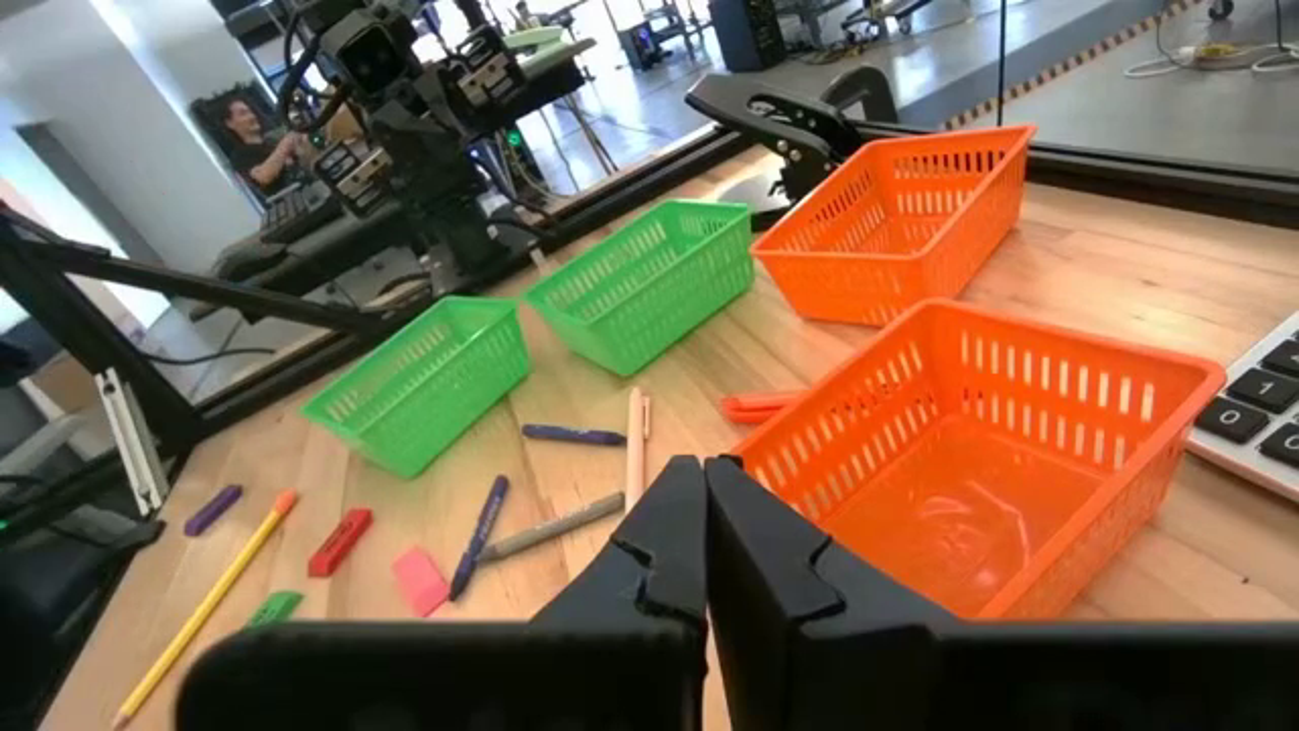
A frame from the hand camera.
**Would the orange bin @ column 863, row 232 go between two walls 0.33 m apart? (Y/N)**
Y

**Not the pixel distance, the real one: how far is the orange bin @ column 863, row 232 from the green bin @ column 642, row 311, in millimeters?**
169

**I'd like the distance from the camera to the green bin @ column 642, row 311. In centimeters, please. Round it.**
43

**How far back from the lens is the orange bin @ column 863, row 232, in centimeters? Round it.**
46

